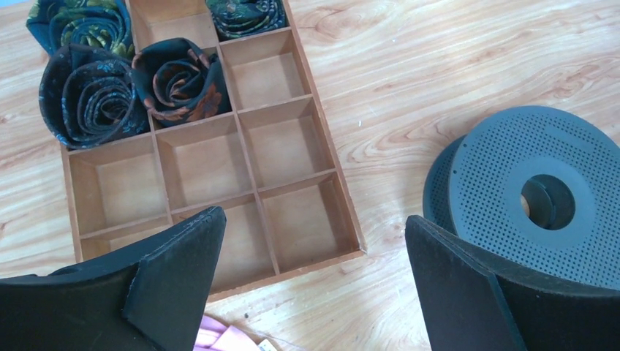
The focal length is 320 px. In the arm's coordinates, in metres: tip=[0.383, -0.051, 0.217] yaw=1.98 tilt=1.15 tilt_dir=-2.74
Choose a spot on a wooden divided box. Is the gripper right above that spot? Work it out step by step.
Wooden divided box: pixel (208, 171)
Going straight down, the gripper lands at: (310, 246)
Gap right in the picture ≈ -0.117 m
Gap up in the picture ≈ 0.079 m
Picture right, in the arm's axes = (cos(yaw), sin(yaw)) = (cos(1.98), sin(1.98)) = (-0.398, 0.917)
Picture up, in the arm's axes = (-sin(yaw), cos(yaw)) = (-0.917, -0.398)
Move = gap right × picture right + gap up × picture up = -0.117 × (-0.398, 0.917) + 0.079 × (-0.917, -0.398) = (-0.026, -0.139) m
New position = tip + move = (0.383, -0.051) + (-0.026, -0.139) = (0.357, -0.190) m
Distance to move = √((-0.026)² + (-0.139)²) = 0.141 m
Lined up (within 0.02 m)? 0.141 ≥ 0.02, so no
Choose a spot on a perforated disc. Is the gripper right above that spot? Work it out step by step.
Perforated disc: pixel (534, 146)
Going straight down, the gripper lands at: (310, 246)
Gap right in the picture ≈ 0.225 m
Gap up in the picture ≈ 0.100 m
Picture right, in the arm's axes = (cos(yaw), sin(yaw)) = (cos(1.98), sin(1.98)) = (-0.398, 0.917)
Picture up, in the arm's axes = (-sin(yaw), cos(yaw)) = (-0.917, -0.398)
Move = gap right × picture right + gap up × picture up = 0.225 × (-0.398, 0.917) + 0.100 × (-0.917, -0.398) = (-0.181, 0.167) m
New position = tip + move = (0.383, -0.051) + (-0.181, 0.167) = (0.202, 0.116) m
Distance to move = √((-0.181)² + 0.167²) = 0.246 m
Lined up (within 0.02 m)? 0.246 ≥ 0.02, so no
